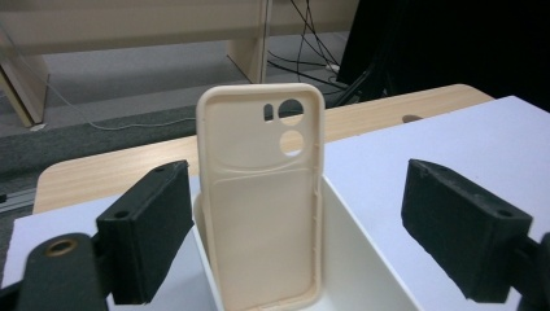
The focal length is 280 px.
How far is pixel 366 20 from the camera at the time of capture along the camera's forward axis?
119.6 centimetres

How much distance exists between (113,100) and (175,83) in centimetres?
27.4

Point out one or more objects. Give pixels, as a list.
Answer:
- case [262, 200]

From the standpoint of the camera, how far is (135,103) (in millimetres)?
1240

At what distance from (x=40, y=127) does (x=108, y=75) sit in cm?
33.1

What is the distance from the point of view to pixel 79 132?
1137 millimetres

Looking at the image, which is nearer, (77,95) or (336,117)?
(336,117)

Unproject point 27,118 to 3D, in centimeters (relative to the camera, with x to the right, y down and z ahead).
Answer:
(-92.0, -13.8, 104.1)

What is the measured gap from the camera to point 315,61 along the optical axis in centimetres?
171.8

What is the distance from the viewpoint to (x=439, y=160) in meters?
0.296

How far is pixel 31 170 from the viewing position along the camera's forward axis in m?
1.056

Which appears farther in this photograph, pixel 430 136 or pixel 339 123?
pixel 339 123

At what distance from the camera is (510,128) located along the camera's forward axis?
0.988ft

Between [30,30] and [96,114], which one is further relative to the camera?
[96,114]

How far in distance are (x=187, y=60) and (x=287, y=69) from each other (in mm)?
630

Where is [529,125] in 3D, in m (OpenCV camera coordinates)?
(0.272, -0.033, 0.298)

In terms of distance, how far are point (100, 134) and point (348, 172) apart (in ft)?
3.925

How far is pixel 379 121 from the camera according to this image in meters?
0.393
